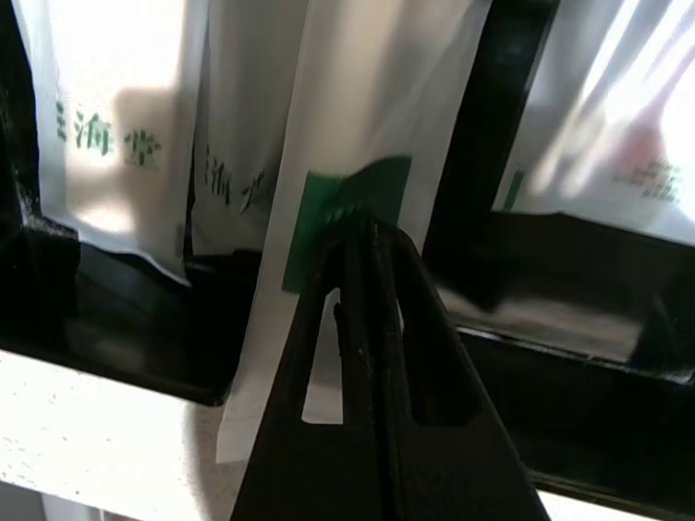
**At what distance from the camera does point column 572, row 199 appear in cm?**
13.4 cm

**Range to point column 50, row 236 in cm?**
17.5 cm

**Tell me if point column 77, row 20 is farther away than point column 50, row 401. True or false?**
False

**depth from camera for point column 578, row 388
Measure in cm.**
16.2 cm

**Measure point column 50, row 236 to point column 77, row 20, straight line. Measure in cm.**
7.8 cm

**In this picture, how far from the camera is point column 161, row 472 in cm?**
24.7 cm

